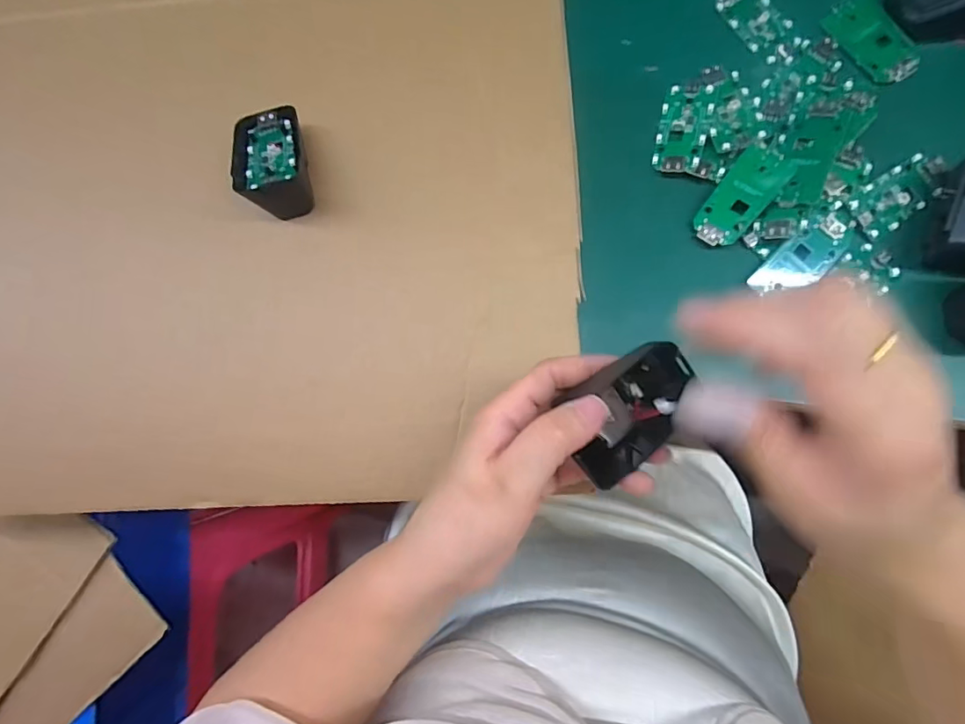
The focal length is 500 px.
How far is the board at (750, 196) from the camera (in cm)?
31.0
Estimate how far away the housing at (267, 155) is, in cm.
33.1
